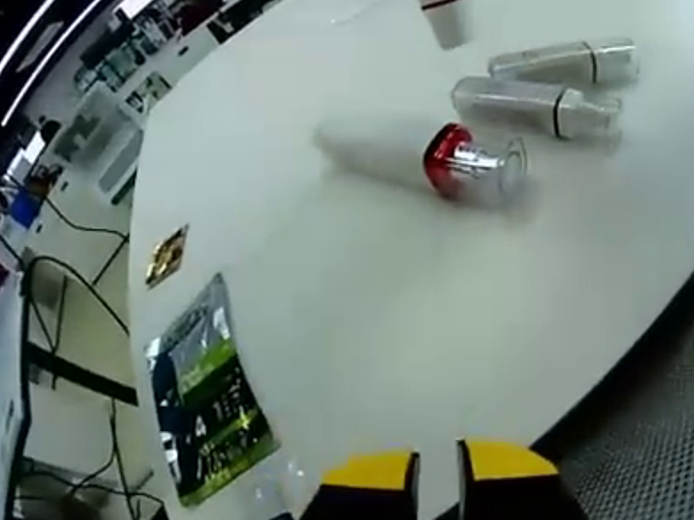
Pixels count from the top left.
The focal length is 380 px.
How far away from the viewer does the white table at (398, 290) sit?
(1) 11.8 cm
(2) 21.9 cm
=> 2
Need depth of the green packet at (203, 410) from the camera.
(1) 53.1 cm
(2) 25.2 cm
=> 2
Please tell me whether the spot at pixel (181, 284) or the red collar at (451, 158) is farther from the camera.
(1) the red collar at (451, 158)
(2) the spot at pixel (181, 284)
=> 2
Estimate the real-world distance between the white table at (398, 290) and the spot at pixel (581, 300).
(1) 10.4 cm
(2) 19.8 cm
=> 1
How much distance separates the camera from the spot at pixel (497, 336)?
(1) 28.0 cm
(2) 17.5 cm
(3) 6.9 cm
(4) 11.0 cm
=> 2
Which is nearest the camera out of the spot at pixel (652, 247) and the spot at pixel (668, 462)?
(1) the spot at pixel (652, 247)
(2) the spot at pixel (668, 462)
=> 2
